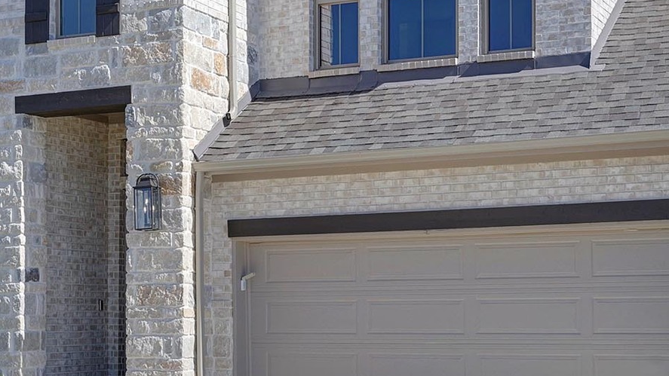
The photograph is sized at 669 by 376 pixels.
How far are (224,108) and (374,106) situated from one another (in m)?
1.75

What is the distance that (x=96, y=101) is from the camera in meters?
14.7

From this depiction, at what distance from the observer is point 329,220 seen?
46.8ft

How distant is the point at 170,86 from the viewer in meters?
14.4

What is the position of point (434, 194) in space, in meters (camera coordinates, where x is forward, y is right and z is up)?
(13.81, 1.02, -0.07)

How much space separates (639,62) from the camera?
1408 centimetres

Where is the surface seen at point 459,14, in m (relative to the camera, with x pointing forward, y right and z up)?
(15.05, 1.40, 1.94)

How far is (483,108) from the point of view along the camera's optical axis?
14.1 meters

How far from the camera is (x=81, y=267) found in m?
16.5

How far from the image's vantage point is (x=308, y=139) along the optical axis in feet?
47.4

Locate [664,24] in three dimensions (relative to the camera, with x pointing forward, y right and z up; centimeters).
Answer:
(1479, 362, 180)

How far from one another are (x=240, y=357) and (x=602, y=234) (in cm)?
415

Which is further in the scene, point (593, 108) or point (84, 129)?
point (84, 129)

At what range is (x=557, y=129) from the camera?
43.2 feet

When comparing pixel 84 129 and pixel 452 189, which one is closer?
pixel 452 189

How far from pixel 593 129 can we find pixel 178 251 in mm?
4533

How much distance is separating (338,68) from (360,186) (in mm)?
1978

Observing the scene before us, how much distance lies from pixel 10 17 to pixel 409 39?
456cm

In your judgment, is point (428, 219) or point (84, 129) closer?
point (428, 219)

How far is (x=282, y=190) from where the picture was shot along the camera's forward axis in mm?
14524

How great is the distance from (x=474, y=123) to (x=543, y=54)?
140 cm
